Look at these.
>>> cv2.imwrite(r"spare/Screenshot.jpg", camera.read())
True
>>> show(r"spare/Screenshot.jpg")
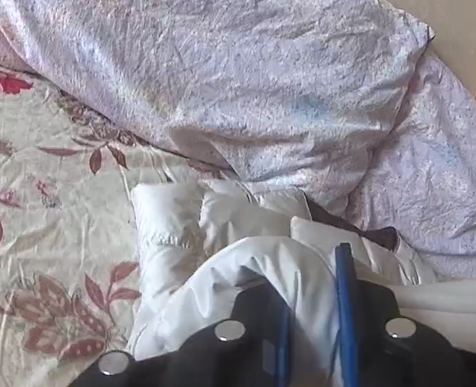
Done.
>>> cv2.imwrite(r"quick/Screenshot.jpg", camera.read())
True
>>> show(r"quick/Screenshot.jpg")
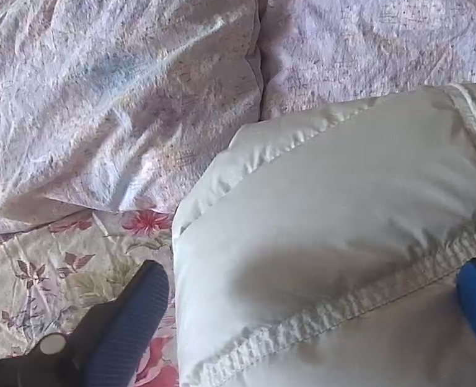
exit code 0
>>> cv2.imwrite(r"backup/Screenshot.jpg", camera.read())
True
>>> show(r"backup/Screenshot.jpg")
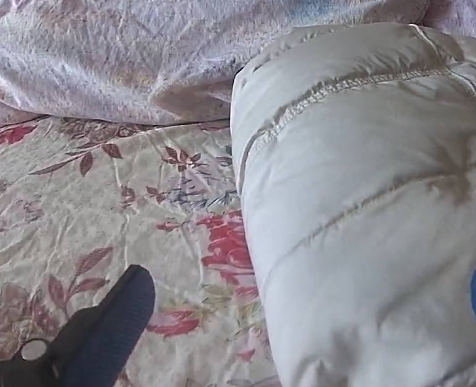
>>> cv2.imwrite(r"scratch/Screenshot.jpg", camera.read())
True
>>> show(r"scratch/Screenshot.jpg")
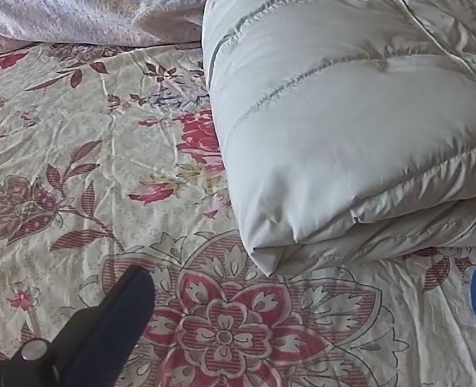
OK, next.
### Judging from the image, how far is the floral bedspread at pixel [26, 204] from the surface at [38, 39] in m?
0.302 meters

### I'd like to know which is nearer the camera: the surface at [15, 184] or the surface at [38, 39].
the surface at [15, 184]

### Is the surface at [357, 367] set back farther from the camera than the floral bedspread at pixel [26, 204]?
nope

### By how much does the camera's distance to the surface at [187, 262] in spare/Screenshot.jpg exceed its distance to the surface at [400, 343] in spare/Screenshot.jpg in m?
0.233 meters

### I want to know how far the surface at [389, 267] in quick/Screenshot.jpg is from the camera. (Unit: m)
0.113 meters

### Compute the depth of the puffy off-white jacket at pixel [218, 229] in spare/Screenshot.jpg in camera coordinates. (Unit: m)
0.339 meters

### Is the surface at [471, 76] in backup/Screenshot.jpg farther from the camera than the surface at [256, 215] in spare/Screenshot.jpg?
nope

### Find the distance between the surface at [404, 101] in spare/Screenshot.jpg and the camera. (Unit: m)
0.567 meters

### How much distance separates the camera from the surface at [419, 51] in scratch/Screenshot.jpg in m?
0.248 meters

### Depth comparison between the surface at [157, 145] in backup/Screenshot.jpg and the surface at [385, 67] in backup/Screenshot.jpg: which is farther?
the surface at [157, 145] in backup/Screenshot.jpg

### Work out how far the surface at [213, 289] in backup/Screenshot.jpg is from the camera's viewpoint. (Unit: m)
0.257 meters

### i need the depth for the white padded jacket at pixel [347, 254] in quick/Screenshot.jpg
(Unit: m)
0.117 meters

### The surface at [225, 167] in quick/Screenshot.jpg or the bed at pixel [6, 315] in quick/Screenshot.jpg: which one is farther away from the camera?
the bed at pixel [6, 315] in quick/Screenshot.jpg

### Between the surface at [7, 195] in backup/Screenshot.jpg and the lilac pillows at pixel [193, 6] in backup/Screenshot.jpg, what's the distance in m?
0.290 meters

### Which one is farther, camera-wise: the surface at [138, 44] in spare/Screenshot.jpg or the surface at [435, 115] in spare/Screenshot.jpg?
the surface at [435, 115] in spare/Screenshot.jpg

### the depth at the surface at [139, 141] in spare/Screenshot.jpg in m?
0.480 meters

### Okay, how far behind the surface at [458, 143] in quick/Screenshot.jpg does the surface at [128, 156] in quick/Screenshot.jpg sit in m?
0.222 meters

